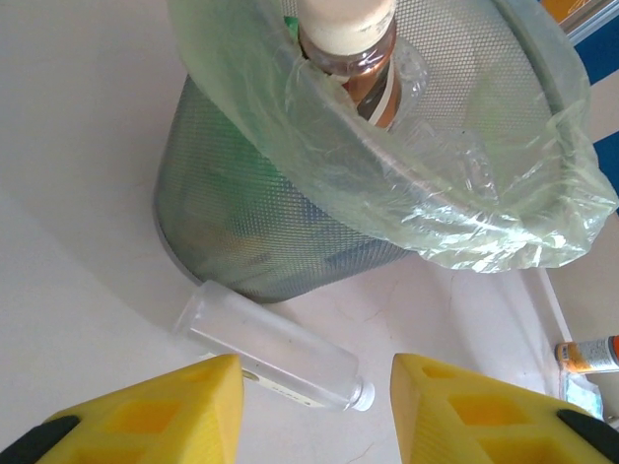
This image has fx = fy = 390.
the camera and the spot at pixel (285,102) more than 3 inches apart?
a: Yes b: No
a
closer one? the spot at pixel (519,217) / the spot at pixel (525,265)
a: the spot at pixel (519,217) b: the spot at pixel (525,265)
a
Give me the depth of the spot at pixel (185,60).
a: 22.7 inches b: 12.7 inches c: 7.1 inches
c
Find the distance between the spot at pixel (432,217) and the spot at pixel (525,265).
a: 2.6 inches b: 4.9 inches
b
